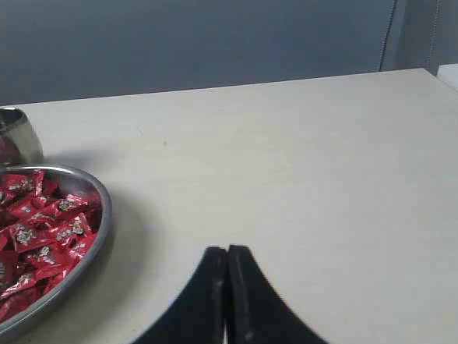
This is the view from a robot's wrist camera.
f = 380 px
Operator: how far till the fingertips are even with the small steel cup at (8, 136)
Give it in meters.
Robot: 0.32 meters.
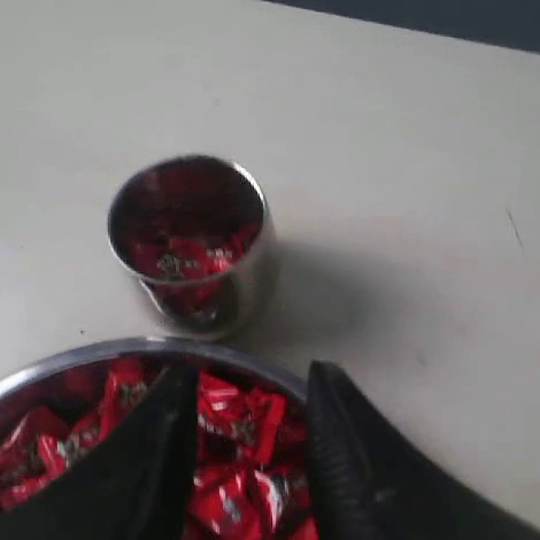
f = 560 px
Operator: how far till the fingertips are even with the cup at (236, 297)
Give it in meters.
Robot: 0.12 meters.
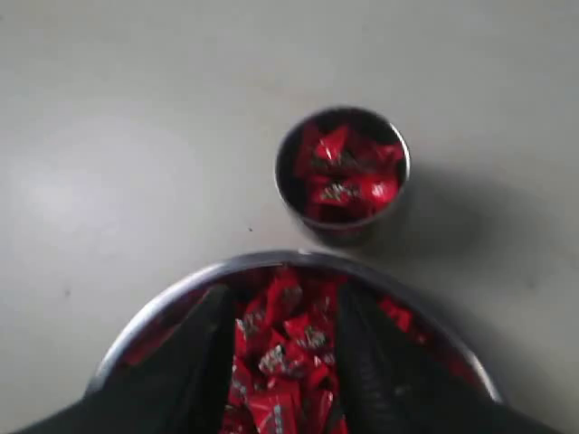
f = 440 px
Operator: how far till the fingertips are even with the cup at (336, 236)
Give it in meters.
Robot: 0.10 meters.
